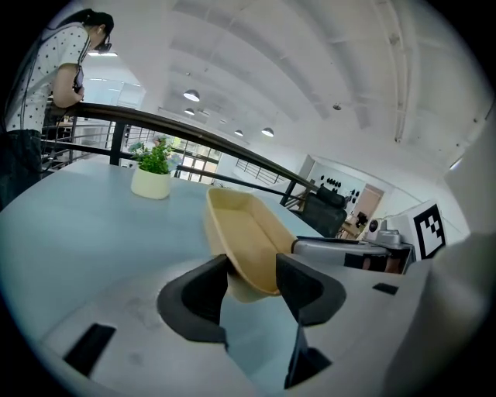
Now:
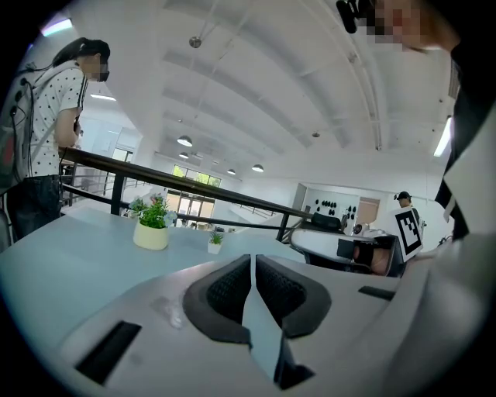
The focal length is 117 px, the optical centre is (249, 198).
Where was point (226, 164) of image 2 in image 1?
[234, 124]
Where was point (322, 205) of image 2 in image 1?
[327, 182]
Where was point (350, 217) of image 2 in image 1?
[351, 200]
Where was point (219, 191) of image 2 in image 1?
[227, 143]
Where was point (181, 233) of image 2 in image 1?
[184, 186]
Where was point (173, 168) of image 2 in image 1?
hidden
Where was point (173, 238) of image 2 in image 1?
[174, 190]
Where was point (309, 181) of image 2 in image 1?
[319, 154]
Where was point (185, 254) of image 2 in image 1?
[188, 206]
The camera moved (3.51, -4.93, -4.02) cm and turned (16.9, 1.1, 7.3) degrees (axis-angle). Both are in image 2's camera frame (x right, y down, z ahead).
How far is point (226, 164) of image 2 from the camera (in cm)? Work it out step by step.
Same point in image 1: (234, 124)
Lens distortion: too large to triangulate
Estimated depth ≈ 714.6 cm
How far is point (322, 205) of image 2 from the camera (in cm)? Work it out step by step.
Same point in image 1: (327, 182)
Lens distortion: too large to triangulate
Estimated depth ≈ 532.3 cm
